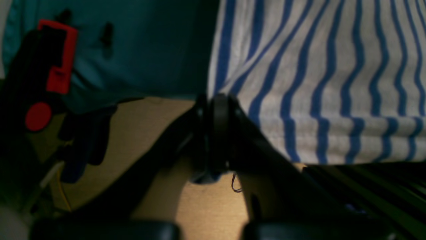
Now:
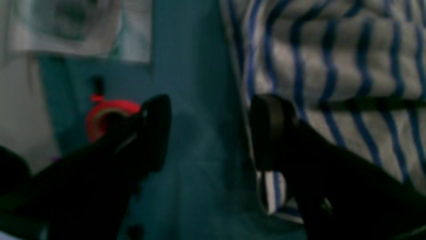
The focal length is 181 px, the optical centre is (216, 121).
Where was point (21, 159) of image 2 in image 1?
out of view
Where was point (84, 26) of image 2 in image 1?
out of view
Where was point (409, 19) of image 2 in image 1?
out of view
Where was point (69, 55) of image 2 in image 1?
out of view
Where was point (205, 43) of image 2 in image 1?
out of view
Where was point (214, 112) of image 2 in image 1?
out of view
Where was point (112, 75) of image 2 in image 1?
out of view
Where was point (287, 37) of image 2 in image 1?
out of view
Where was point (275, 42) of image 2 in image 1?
out of view
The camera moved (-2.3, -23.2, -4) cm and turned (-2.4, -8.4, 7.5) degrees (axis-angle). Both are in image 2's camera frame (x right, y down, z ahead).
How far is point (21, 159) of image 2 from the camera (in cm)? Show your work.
In image 1: out of view, so can't triangulate
Depth by eye ≈ 17.3 cm
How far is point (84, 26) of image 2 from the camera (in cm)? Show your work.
In image 1: out of view, so can't triangulate
Depth by eye ≈ 13.7 cm
